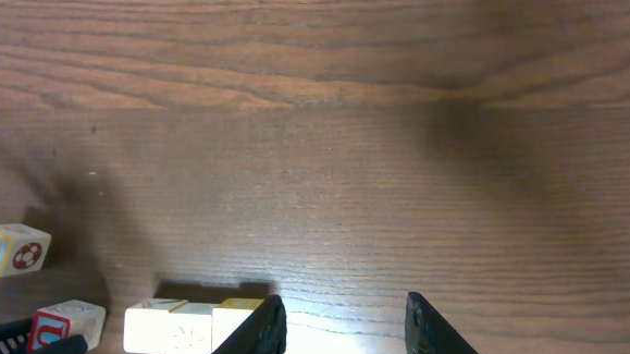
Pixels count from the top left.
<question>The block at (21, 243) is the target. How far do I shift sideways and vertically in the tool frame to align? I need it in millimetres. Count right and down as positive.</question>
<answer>(-231, 67)</answer>
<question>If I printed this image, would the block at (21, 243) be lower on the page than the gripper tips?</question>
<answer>no</answer>
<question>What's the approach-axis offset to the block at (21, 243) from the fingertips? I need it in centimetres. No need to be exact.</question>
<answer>14</answer>
